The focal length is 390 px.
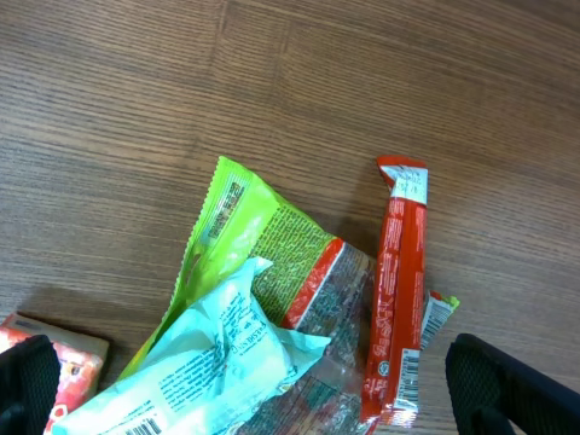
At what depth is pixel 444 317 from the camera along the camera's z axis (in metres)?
0.245

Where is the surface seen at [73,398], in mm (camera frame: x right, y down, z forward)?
(-103, 86, 176)

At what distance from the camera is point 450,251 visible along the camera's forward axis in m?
0.270

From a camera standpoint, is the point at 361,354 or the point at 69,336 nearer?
the point at 69,336

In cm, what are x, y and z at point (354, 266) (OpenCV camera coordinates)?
(3.6, 2.8, 22.6)

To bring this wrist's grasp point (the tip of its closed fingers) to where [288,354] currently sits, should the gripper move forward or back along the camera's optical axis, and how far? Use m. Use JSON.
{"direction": "forward", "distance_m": 0.085}

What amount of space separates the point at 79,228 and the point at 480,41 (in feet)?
0.877

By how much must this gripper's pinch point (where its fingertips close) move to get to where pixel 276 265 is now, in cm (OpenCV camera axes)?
(0.2, -0.8, 12.2)

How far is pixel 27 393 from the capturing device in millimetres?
78

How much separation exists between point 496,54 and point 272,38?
0.149 metres

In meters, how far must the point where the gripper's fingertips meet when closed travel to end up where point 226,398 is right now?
0.098

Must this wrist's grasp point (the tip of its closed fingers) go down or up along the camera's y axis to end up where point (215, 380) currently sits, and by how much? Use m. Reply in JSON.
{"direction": "down", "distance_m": 0.040}

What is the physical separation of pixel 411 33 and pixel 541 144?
0.123 meters

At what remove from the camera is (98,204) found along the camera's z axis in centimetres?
20.0

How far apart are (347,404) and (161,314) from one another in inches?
4.59

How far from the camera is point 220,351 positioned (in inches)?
6.96

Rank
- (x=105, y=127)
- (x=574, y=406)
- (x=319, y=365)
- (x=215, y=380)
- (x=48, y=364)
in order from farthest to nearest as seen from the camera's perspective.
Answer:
(x=319, y=365)
(x=105, y=127)
(x=215, y=380)
(x=48, y=364)
(x=574, y=406)

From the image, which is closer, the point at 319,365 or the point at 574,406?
the point at 574,406

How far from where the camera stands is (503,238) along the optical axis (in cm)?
28.2

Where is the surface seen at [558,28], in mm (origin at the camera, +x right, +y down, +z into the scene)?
(178, -126, 277)

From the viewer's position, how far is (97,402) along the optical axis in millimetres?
163

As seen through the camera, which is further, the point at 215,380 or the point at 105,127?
the point at 105,127

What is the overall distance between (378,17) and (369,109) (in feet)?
0.176

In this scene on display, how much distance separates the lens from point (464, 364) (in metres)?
0.092

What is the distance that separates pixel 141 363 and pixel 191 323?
0.093 feet

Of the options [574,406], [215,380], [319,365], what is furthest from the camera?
[319,365]

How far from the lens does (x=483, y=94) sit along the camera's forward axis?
0.265 meters
